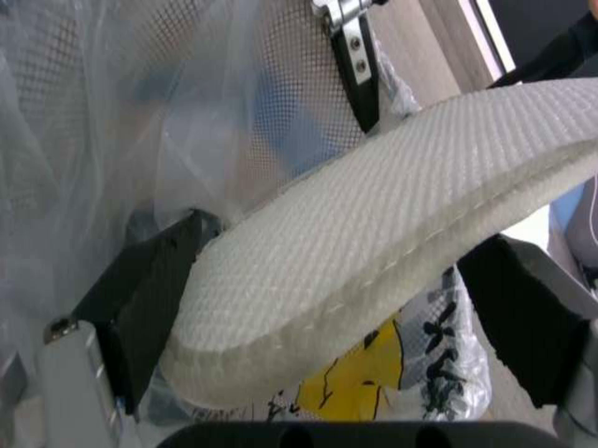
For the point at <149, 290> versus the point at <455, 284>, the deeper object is the point at <455, 284>.
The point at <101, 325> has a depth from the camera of 6.9 cm.
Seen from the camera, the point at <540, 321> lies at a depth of 7.9 cm.
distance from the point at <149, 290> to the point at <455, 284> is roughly 16.2 cm
